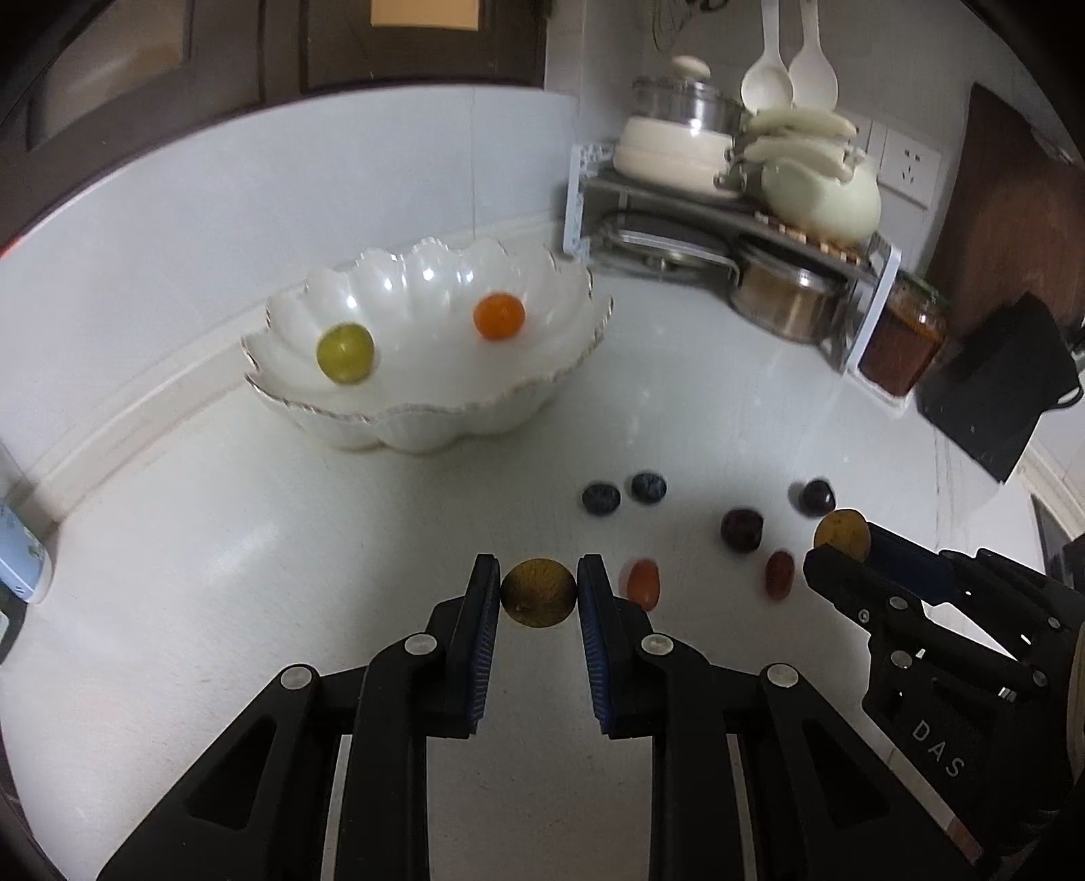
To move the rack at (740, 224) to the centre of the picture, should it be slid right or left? Left.
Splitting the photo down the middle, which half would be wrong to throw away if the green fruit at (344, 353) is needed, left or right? Left.
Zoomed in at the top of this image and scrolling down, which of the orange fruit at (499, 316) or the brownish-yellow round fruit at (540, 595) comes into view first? The orange fruit.
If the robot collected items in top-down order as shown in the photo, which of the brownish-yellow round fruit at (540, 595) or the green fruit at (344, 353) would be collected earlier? The green fruit.
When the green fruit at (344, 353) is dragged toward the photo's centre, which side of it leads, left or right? Right.
